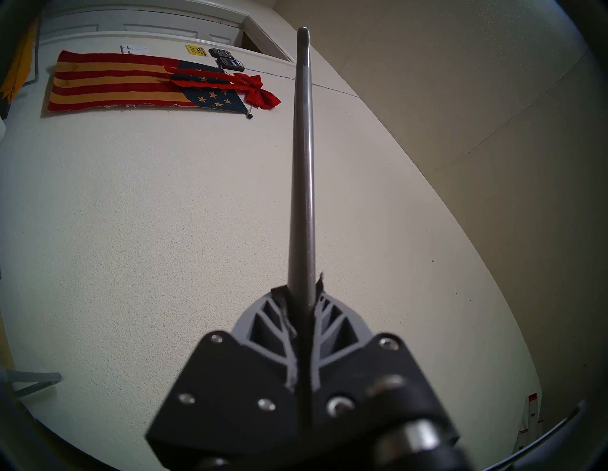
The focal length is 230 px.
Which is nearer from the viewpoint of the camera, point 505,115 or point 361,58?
point 505,115

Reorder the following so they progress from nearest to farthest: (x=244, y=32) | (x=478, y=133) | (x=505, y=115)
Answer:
1. (x=505, y=115)
2. (x=478, y=133)
3. (x=244, y=32)

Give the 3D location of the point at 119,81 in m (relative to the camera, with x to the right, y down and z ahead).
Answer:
(-0.630, -0.519, 0.663)

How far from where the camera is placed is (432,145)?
5.483ft

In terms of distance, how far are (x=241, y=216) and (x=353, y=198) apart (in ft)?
1.87

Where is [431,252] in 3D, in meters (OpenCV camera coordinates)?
(0.703, 0.118, 1.199)

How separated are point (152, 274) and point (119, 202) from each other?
0.20 m

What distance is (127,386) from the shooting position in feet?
1.13

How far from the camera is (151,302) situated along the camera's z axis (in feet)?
1.45

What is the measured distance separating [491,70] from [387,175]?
3.473ft

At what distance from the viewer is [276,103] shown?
1067 millimetres

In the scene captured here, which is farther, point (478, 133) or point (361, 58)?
point (361, 58)

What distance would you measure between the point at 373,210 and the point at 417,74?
1.32 meters

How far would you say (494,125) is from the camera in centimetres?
132.9

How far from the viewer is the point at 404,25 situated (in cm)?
151.6

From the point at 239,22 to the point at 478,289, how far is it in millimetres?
2817

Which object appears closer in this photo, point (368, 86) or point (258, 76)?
point (258, 76)

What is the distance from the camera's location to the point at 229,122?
86.4 cm

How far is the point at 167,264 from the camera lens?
500 mm

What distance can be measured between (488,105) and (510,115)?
0.524 ft

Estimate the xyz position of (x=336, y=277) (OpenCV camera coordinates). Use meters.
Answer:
(0.118, 0.152, 0.751)

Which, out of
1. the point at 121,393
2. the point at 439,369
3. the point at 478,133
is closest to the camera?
the point at 121,393

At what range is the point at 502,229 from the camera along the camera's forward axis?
1.46 m
